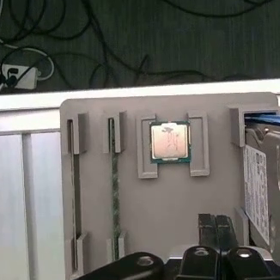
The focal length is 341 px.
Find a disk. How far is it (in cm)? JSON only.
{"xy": [266, 182], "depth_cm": 22.7}
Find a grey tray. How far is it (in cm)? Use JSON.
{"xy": [172, 220], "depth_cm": 31.8}
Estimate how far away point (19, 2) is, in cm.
113.3
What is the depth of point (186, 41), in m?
1.140
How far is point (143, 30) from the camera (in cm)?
113.7
